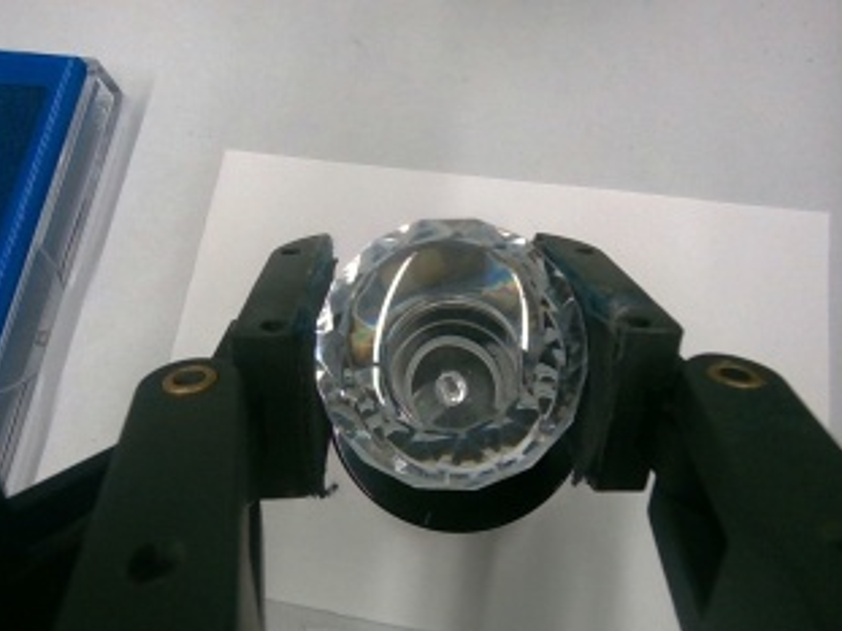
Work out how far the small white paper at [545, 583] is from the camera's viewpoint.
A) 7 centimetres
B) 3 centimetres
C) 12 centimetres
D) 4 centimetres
C) 12 centimetres
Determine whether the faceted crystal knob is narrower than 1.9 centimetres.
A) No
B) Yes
A) No
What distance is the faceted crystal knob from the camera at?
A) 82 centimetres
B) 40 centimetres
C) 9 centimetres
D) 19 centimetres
C) 9 centimetres
